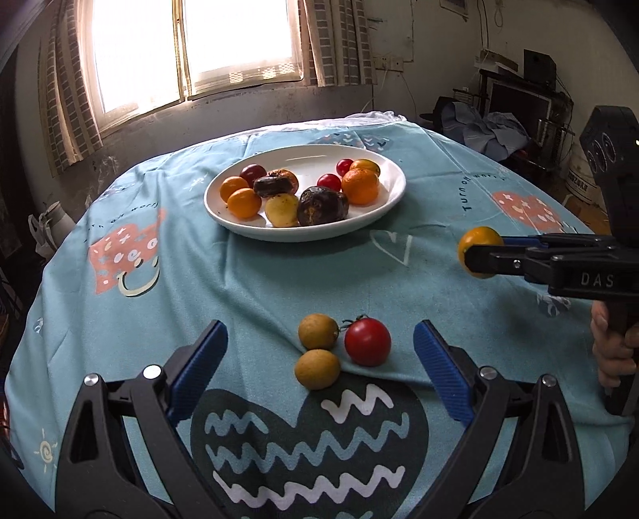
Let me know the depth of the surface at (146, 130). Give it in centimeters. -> Around 81.9 cm
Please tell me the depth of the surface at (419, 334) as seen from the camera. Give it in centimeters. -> Around 10.5 cm
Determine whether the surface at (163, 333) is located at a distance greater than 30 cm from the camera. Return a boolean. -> False
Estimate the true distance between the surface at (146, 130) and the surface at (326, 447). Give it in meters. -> Around 1.268 m
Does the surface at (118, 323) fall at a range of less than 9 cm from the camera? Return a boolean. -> False
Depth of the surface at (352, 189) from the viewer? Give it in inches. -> Around 10.6 in
